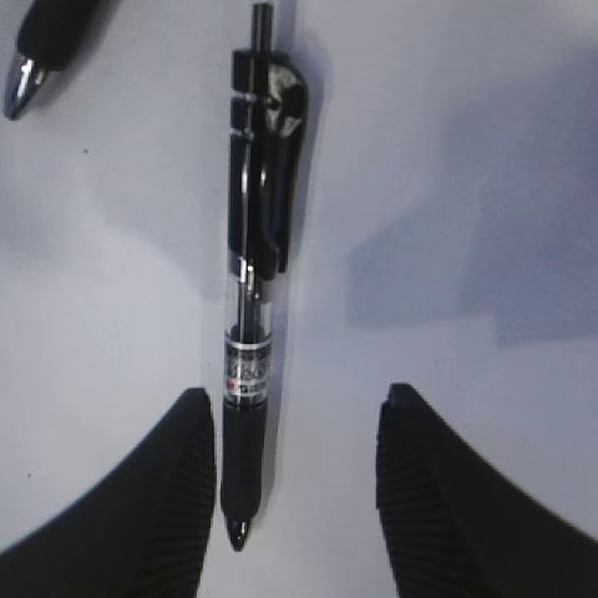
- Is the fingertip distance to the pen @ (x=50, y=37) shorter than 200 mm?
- yep
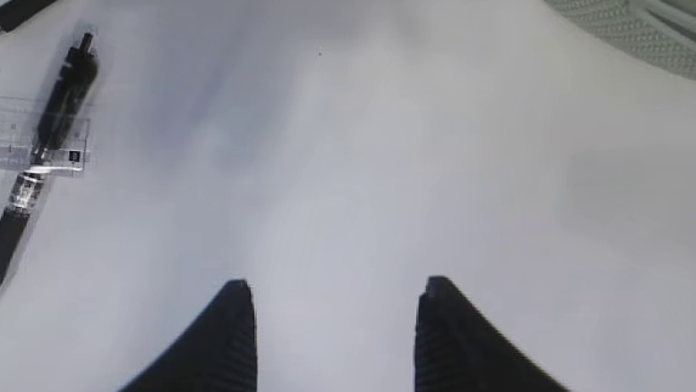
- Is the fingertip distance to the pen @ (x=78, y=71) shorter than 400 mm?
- yep
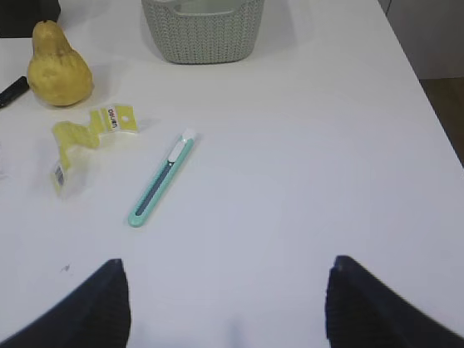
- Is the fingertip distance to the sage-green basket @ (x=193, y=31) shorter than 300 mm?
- nope
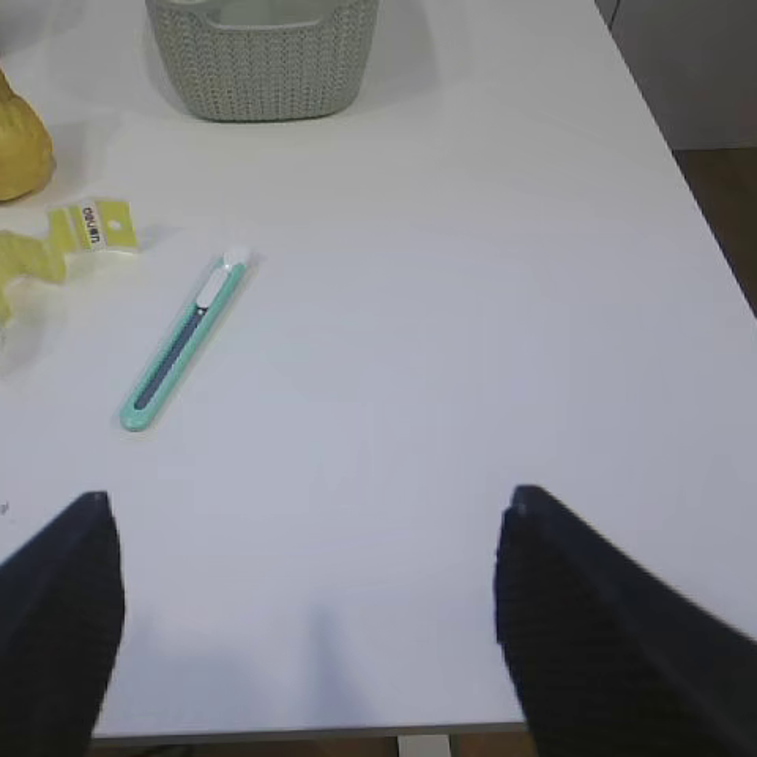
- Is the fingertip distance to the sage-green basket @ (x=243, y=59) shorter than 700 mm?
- yep
